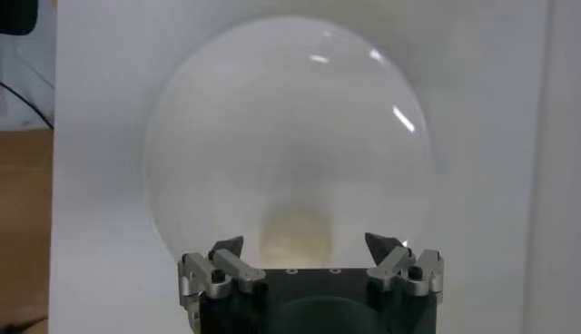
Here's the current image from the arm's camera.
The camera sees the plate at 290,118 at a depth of 330 millimetres.
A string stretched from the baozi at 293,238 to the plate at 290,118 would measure 134 millimetres.
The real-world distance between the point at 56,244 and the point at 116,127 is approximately 128 millimetres.
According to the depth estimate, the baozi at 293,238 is 338 millimetres from the camera.
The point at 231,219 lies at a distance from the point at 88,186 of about 144 millimetres.
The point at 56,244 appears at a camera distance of 290 millimetres.
